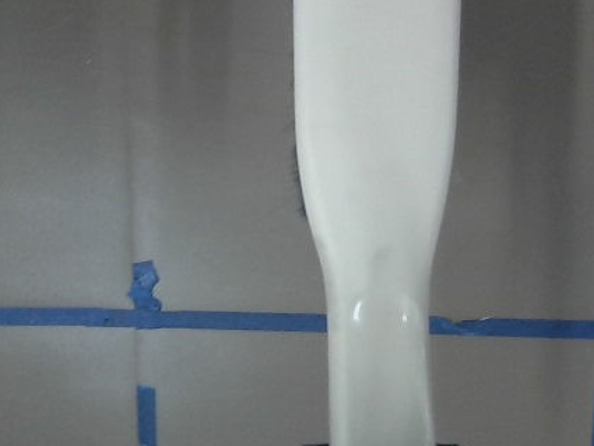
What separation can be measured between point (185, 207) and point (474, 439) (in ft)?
0.63

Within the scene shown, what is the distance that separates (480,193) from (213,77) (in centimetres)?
14.4

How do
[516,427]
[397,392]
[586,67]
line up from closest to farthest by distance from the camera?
[397,392]
[586,67]
[516,427]

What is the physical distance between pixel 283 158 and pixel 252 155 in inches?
0.60

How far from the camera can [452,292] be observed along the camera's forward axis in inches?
12.89

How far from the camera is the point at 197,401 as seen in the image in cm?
34.1

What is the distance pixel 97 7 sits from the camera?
32.3cm

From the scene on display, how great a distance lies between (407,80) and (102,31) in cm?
22.7

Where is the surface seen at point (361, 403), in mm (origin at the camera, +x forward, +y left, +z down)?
(138, -14, 39)

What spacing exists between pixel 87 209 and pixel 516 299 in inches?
8.75

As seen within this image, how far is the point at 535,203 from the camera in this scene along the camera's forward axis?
0.32 metres

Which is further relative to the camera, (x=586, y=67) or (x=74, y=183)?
(x=74, y=183)

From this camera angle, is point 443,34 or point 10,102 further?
point 10,102

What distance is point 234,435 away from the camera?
34.2cm

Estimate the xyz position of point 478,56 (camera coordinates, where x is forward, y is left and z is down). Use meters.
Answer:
(0.315, -0.088, -0.081)

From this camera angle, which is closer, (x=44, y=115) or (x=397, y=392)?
(x=397, y=392)

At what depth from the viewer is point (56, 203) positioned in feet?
1.10

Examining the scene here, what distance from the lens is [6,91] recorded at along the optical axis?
0.33m

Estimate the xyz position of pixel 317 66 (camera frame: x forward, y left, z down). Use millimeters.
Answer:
(145, -5, -34)

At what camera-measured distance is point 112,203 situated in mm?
333

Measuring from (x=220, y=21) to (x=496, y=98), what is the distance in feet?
0.46

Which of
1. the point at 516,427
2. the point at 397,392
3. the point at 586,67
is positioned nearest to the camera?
the point at 397,392

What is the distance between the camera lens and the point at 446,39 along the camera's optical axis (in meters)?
0.14
